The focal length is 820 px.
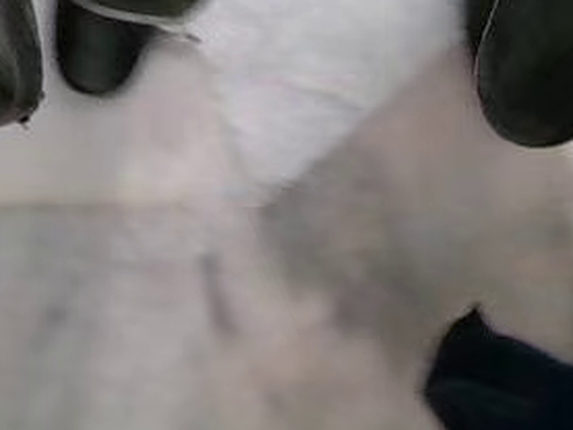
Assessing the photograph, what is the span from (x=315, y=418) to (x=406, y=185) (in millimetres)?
192

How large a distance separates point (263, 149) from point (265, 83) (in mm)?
49

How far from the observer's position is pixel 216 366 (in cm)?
61.7

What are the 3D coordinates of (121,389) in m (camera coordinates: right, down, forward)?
(-0.123, 0.130, 0.608)

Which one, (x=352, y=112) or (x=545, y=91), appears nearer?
(x=545, y=91)

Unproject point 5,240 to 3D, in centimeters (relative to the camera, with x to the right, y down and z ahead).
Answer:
(-20.3, 1.9, 58.3)

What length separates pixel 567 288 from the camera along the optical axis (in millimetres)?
652

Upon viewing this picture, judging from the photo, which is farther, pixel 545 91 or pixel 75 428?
pixel 75 428

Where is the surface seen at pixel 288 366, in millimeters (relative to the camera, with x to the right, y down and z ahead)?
(1, 115, 625)

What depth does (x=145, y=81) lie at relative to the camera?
0.59 m

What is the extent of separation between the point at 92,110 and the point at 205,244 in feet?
0.42

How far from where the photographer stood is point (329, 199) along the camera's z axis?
2.028 feet

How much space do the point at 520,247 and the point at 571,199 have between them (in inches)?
2.19

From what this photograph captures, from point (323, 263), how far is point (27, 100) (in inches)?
20.77

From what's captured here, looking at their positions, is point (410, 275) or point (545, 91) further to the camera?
point (410, 275)

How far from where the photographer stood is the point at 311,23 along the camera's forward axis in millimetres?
604

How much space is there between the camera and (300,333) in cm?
62.4

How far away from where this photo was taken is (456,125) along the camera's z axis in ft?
2.06

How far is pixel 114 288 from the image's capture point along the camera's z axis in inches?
23.61

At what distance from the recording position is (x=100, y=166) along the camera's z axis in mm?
590

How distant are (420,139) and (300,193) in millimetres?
100
